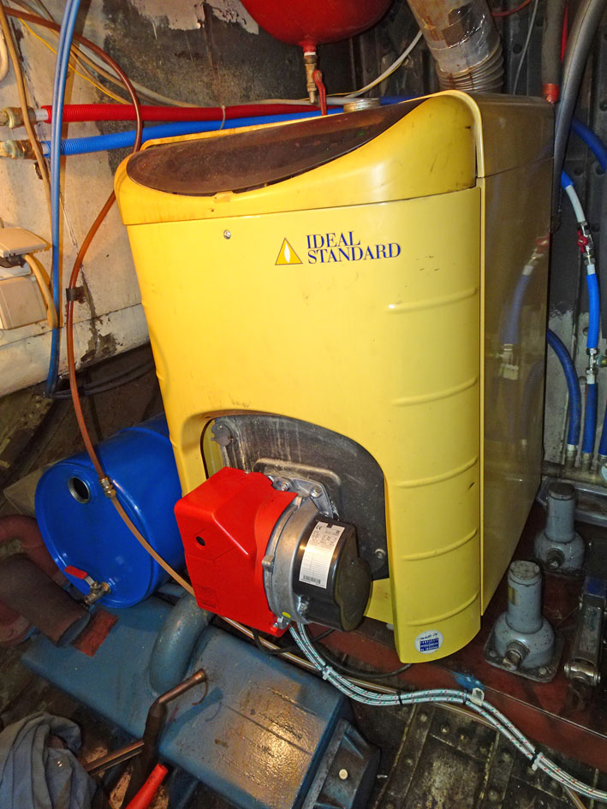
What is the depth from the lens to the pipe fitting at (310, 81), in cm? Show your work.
Opposite edges: (309, 47), (314, 104)
Actual size across the view ≈ 12.8 cm
Size in the image = √((314 - 309)² + (104 - 47)²) = 57 px
Focal length ≈ 560 px
Depth = focal length × actual size / size in the image = 560 × 12.8 / 57 = 125.8 cm
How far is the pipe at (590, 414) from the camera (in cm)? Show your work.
Opposite edges: (592, 383), (587, 453)
Actual size across the view ≈ 16.8 cm
Size in the image = √((592 - 587)² + (453 - 383)²) = 70 px
Depth = focal length × actual size / size in the image = 560 × 16.8 / 70 = 134.4 cm
